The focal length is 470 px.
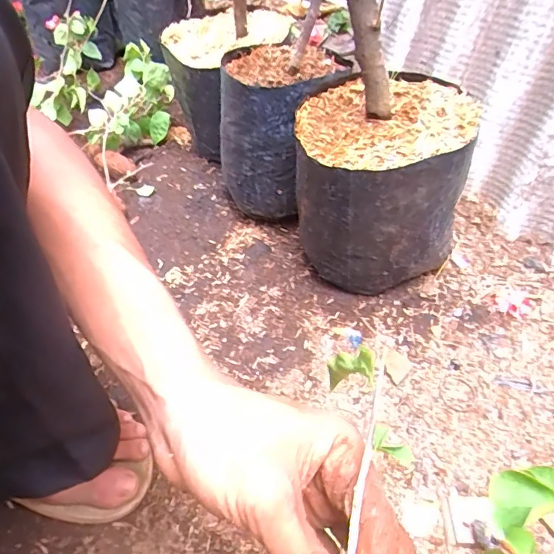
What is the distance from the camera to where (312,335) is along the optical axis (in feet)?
1.558

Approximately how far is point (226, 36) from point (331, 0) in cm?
51.0

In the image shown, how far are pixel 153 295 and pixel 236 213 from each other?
0.378m

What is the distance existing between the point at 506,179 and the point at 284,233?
0.259m

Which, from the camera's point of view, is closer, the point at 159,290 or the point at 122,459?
the point at 159,290

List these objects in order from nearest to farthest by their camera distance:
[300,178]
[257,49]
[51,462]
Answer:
[51,462], [300,178], [257,49]

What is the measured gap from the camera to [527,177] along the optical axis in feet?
1.627

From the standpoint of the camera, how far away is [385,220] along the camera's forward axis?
41.1 centimetres

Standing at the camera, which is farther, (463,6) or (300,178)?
(463,6)

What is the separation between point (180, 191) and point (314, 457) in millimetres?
518

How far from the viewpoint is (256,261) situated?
549 mm

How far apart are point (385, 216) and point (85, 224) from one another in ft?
0.827

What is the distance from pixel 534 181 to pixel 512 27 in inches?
6.35

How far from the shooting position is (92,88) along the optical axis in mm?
797

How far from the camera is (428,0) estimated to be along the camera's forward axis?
0.529 metres

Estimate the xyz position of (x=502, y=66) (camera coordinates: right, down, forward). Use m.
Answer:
(0.238, -0.222, 0.494)

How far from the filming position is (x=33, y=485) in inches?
13.15

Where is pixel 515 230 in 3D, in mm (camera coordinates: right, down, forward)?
(265, -52, 522)

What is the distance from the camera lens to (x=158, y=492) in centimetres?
37.9

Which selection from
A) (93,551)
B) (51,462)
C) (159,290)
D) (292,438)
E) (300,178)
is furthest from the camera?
(300,178)

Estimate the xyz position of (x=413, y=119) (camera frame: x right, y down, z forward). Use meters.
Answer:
(0.125, -0.143, 0.427)

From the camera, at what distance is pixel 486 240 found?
53.1 centimetres

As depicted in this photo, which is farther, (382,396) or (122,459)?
(382,396)
